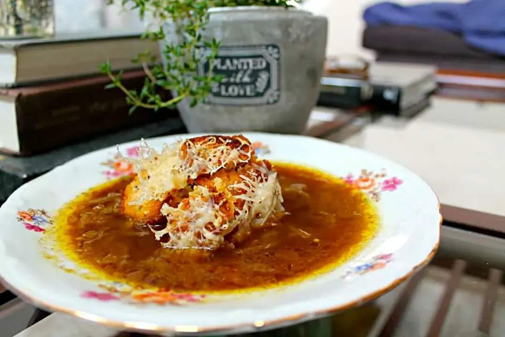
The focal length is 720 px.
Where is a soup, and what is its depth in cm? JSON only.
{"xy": [223, 268], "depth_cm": 37.4}
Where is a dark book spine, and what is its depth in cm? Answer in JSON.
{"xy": [77, 115], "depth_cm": 59.8}
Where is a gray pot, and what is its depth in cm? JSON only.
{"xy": [260, 69], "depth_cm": 57.2}
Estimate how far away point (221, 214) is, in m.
0.390
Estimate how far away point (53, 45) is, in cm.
59.1
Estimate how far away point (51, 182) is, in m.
0.461
